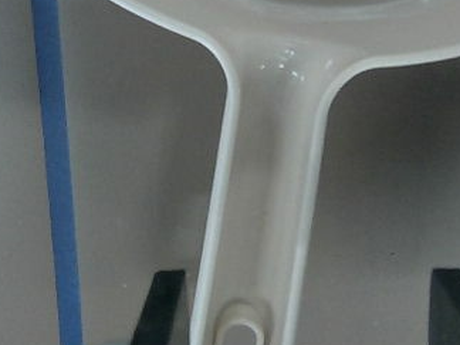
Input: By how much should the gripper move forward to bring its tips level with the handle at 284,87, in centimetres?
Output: approximately 4.9 centimetres
